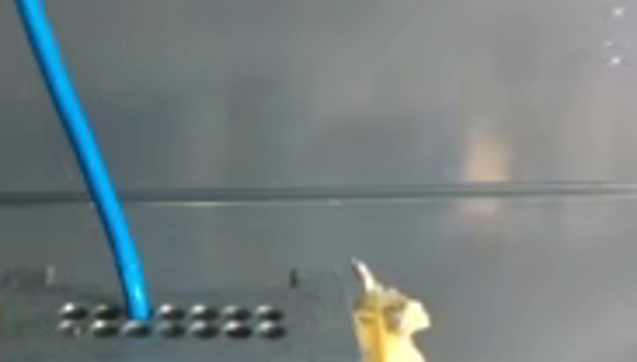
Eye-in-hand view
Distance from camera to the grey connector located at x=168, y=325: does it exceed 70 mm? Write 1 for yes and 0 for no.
1
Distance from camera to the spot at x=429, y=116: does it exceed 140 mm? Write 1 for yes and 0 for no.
1
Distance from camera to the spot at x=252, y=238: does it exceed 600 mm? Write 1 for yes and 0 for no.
0
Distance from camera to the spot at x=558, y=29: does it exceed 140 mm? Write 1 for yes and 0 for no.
1
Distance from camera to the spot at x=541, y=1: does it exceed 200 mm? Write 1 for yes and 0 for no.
1
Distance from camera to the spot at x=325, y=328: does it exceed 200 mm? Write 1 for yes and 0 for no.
0
